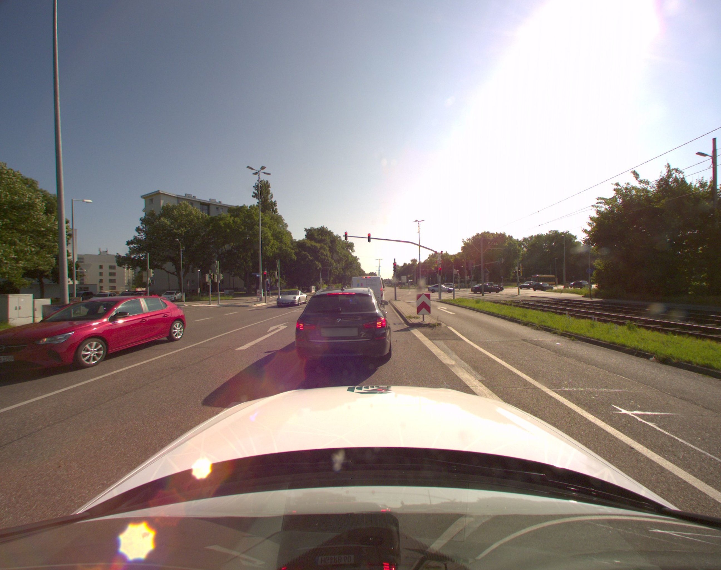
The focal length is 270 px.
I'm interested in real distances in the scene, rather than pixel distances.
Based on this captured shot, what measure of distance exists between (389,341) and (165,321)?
6930 mm

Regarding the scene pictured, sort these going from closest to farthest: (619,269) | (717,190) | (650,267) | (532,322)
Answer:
(532,322) → (717,190) → (650,267) → (619,269)

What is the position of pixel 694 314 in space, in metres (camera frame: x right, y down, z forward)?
(15.26, 1.41, 12.52)

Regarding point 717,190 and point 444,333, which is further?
point 717,190

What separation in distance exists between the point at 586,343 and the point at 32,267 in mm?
33096

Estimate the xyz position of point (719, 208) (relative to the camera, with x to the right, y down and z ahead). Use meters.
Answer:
(24.13, -5.06, 18.41)

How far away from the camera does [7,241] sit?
61.4ft

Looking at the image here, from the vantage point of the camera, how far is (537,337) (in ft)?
25.4

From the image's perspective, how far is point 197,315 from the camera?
924cm

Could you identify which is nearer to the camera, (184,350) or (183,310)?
(184,350)

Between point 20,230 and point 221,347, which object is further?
point 20,230

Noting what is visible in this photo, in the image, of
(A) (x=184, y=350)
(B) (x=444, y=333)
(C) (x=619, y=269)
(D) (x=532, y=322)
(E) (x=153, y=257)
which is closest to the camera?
(A) (x=184, y=350)

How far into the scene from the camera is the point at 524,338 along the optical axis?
7.52m

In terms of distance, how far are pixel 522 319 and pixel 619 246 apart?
76.9ft

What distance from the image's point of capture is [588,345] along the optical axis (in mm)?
6741

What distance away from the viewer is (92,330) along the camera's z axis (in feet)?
20.1

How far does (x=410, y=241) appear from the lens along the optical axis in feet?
88.7

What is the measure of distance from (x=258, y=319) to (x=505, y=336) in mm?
10516

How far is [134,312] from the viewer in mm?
6966

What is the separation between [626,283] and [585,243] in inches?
212

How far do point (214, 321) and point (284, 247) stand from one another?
162 ft

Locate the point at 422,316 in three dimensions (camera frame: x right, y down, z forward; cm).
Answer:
(245, 139, 1170)

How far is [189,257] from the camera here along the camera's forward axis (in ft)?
157
